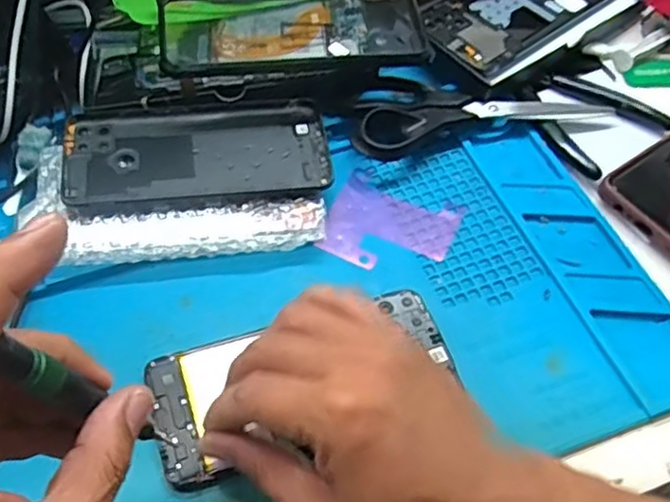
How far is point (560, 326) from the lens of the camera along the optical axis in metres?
0.39

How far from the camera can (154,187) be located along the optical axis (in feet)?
1.32

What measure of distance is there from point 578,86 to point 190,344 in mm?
319

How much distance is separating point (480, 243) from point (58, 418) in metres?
0.27

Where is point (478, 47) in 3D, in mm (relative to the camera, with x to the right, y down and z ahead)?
(98, -141, 493)

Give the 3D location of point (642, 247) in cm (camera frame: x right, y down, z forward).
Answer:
(18.2, -0.1, 42.9)

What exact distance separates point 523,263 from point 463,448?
0.17m

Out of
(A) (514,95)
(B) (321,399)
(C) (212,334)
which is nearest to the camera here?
(B) (321,399)

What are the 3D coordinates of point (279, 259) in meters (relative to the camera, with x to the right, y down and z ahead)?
(-0.034, 0.006, 0.402)

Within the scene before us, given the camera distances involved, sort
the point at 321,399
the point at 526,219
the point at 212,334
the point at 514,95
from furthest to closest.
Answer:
the point at 514,95 → the point at 526,219 → the point at 212,334 → the point at 321,399

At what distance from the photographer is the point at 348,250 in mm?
414

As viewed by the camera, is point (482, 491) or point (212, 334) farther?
point (212, 334)

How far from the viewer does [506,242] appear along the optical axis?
1.394 feet

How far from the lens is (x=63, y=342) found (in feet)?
0.79

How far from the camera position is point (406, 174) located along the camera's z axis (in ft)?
1.48

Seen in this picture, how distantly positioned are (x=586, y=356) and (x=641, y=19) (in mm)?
293

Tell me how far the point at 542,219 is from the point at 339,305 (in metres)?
0.18

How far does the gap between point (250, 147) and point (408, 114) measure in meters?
0.10

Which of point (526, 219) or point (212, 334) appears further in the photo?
point (526, 219)

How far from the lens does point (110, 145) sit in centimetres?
41.9

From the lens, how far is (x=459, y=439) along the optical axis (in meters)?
0.27

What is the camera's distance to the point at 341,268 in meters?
0.41

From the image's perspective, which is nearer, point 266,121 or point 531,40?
point 266,121
